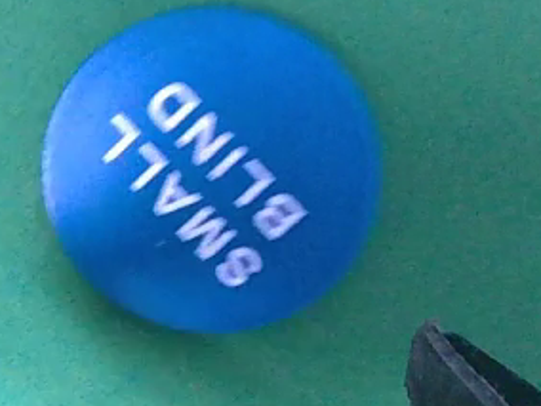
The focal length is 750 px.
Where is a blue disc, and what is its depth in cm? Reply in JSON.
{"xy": [212, 153], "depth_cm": 10.9}
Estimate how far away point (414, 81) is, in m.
0.107
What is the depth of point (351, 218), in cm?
11.0
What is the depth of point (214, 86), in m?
0.108
